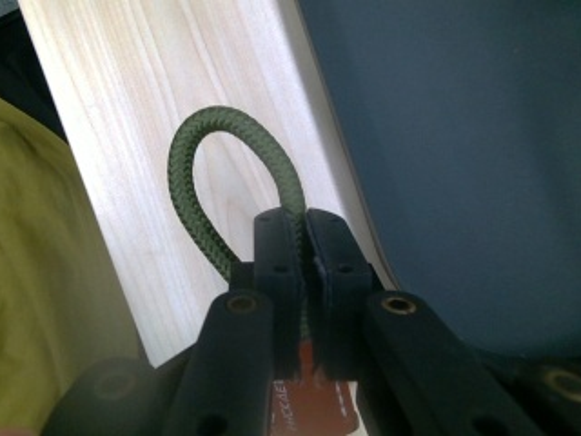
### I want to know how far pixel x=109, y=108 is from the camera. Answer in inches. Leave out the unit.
7.7

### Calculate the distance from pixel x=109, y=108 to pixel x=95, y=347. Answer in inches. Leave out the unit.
6.0

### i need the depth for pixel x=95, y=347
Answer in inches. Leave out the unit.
9.7

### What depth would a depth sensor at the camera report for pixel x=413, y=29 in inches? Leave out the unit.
7.4

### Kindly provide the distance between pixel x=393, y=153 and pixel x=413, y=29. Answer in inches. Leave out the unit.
2.3

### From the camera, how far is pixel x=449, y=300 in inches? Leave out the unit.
7.6

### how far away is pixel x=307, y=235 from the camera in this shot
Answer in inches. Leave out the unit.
4.0

